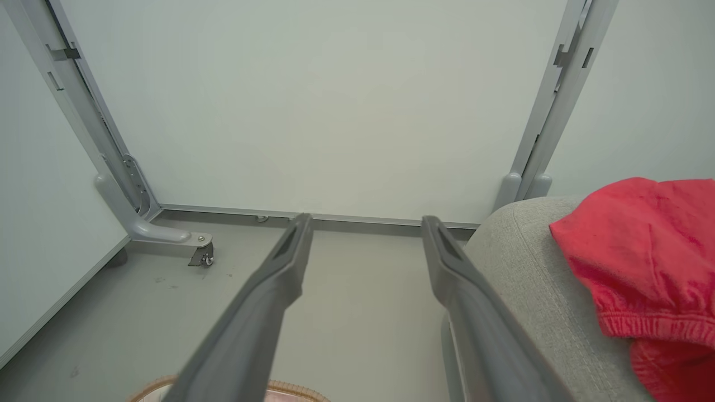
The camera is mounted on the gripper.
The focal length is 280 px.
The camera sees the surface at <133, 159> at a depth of 699 mm.
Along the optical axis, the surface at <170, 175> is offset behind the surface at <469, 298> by 649 mm.
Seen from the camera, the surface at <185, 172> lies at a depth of 710 mm.
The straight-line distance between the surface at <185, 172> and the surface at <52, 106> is 279 mm.
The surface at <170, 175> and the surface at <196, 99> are 249 mm apart.
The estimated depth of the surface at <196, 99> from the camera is 594 mm.
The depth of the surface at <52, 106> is 482 mm.
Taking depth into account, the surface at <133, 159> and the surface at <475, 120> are 845 mm apart.
